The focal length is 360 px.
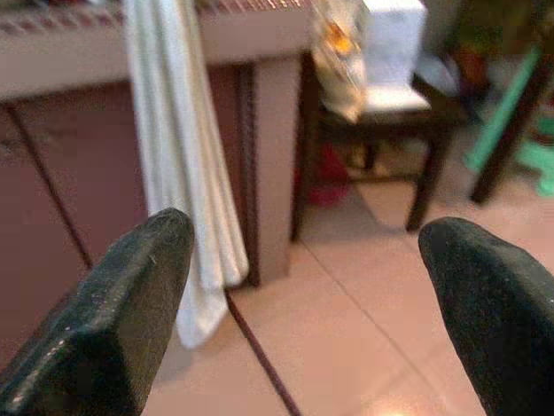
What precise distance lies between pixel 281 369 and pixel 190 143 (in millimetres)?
576

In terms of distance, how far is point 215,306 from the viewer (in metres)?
0.780

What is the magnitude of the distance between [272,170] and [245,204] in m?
0.106

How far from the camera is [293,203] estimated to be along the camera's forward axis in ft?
3.301

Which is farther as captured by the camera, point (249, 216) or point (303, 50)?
point (249, 216)

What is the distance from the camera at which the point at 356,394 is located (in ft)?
2.576

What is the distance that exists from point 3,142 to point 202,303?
0.456m

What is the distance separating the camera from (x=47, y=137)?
519 mm

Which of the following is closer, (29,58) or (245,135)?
(29,58)

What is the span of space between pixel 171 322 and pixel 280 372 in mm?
814

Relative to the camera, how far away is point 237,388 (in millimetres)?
800

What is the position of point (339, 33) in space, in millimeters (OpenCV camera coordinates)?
(149, -413, 840)

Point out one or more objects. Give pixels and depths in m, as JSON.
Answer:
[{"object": "dark wooden stool", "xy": [409, 117], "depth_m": 0.873}, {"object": "white carton", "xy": [393, 27], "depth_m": 0.883}]

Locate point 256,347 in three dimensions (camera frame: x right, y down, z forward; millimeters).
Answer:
(-50, 336, 862)

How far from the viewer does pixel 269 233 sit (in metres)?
0.868

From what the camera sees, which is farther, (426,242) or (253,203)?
(253,203)

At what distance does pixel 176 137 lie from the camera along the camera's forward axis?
0.517 metres

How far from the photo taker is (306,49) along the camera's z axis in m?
0.593
